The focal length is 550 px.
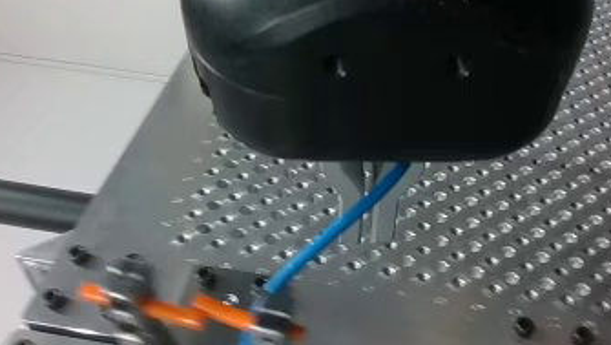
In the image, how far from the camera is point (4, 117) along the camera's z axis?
57.96 inches

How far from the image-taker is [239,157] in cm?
37.8

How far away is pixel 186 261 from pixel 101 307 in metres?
0.051

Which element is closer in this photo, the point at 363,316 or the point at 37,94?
the point at 363,316

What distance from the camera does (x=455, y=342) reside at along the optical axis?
0.281 metres

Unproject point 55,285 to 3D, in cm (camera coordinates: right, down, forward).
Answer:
(-13.1, 6.0, 29.5)

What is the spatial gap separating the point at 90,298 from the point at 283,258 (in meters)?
0.104

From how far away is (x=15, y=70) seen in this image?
162.6 centimetres

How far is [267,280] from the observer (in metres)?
0.293

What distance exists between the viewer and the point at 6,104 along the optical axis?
1509 millimetres

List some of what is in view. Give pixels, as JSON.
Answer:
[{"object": "orange-and-black clip", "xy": [248, 318]}]

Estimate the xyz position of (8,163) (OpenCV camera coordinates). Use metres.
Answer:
(-0.707, -0.020, 1.357)

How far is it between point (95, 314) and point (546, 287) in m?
0.246

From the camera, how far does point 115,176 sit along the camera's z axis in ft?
1.178

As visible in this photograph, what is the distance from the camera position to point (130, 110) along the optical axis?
152.8 centimetres

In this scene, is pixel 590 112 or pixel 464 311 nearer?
pixel 464 311

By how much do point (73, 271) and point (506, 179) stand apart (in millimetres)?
277

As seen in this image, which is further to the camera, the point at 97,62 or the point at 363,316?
the point at 97,62
